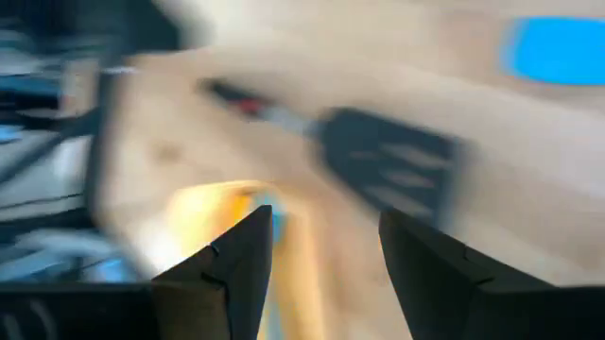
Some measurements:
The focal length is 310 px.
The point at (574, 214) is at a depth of 0.198m.
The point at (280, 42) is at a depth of 0.332m.
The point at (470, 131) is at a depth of 0.231m.
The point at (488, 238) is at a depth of 0.227m.
